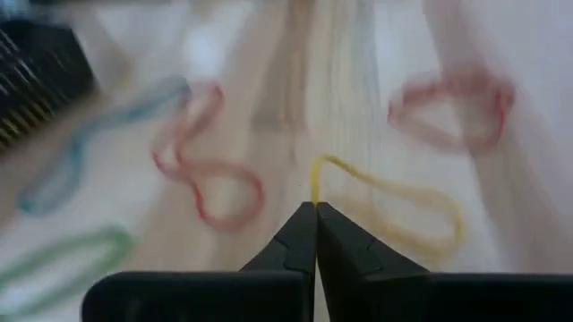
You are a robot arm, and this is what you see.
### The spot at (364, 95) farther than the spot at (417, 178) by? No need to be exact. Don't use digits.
Five centimetres

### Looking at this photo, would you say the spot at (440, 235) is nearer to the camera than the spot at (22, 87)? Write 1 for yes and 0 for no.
1

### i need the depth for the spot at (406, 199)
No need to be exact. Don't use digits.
Fifteen centimetres

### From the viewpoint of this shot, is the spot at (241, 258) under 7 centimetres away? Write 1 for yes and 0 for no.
0

